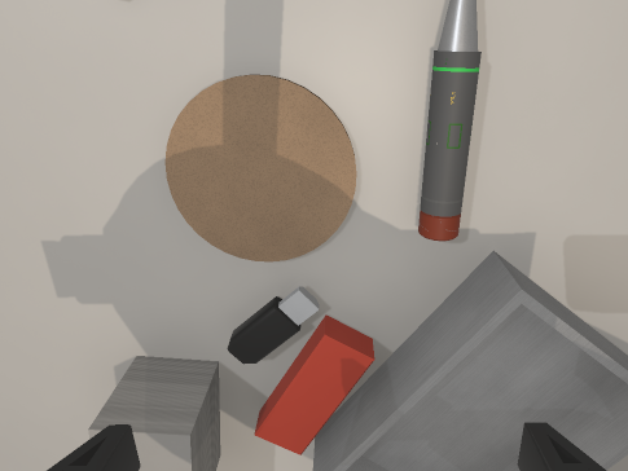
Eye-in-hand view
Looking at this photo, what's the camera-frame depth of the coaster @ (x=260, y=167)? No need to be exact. 9 inches
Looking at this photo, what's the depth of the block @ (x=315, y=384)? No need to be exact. 9 inches
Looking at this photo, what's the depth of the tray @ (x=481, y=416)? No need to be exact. 10 inches
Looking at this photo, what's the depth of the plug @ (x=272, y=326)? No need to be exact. 9 inches
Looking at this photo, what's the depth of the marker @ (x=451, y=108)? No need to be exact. 7 inches
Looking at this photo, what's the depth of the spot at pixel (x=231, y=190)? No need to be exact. 9 inches
